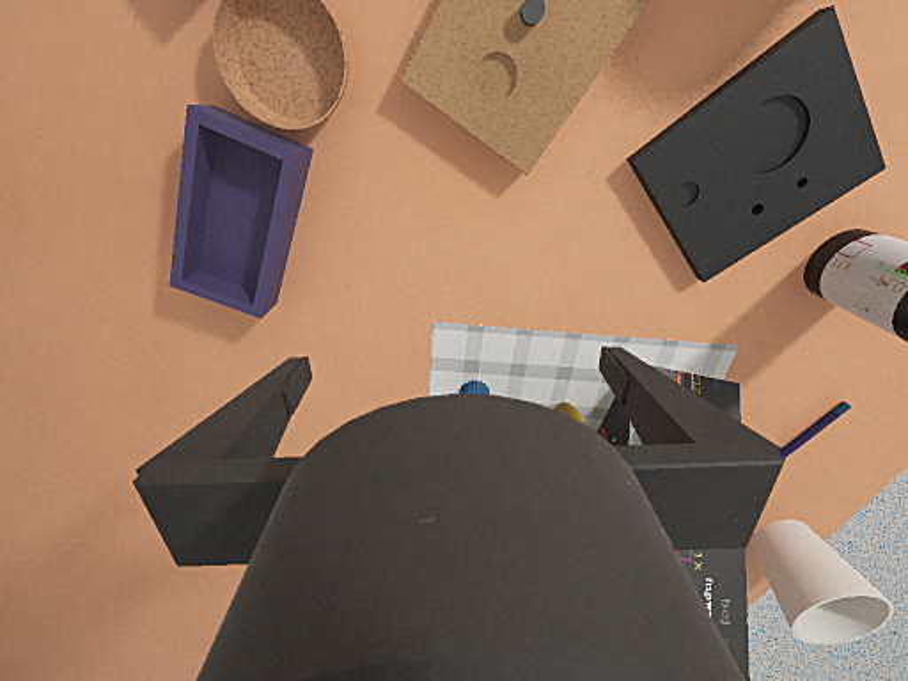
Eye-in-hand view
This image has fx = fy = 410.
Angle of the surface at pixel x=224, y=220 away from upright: 90 degrees
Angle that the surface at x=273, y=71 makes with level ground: 0 degrees
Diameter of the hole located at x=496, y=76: 0.022 m
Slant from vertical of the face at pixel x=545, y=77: 90 degrees
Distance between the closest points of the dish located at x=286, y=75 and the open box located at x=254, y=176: 0.006 m
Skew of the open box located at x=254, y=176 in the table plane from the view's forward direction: 22 degrees
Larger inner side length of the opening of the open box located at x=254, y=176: 0.097 m
